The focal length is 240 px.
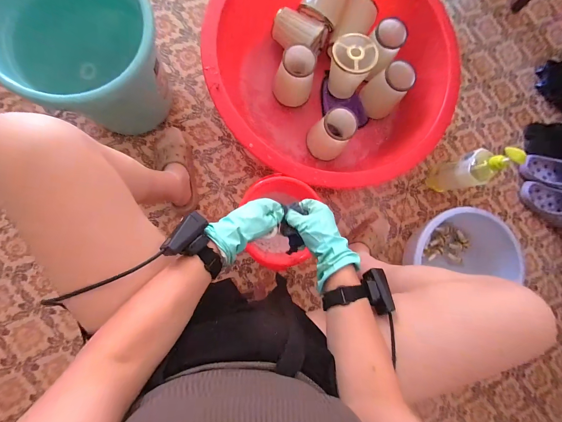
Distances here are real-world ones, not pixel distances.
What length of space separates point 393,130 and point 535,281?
814 millimetres

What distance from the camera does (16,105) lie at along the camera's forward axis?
0.714 meters

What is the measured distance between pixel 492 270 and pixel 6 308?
146.3 cm

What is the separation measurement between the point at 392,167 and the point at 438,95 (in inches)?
10.62

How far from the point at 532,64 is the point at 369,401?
140.5cm

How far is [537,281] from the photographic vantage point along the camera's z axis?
947 millimetres

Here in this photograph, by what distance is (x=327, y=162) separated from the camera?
0.791m

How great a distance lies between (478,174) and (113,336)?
0.877m

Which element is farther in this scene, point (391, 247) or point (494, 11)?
point (494, 11)

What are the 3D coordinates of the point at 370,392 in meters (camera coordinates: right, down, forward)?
(0.111, 0.225, 0.310)

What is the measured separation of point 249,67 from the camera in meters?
0.776

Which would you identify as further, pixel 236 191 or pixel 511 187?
pixel 511 187

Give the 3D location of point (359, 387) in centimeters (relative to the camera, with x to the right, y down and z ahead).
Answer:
(9.9, 22.4, 31.6)

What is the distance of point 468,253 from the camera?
85.9 centimetres

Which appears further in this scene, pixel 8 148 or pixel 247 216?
pixel 247 216

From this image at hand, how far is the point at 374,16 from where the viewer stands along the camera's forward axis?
0.770 metres

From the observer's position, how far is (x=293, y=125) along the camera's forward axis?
799 millimetres

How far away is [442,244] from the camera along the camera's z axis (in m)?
0.838

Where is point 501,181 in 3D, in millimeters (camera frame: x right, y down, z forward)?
(813, -111, 913)

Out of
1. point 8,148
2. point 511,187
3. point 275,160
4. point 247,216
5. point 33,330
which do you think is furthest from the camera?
point 511,187

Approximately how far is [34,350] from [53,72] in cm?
74.8

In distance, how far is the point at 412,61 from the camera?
0.785 meters

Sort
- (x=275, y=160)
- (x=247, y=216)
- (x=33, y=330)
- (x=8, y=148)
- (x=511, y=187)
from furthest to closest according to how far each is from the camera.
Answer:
(x=511, y=187) → (x=33, y=330) → (x=275, y=160) → (x=247, y=216) → (x=8, y=148)
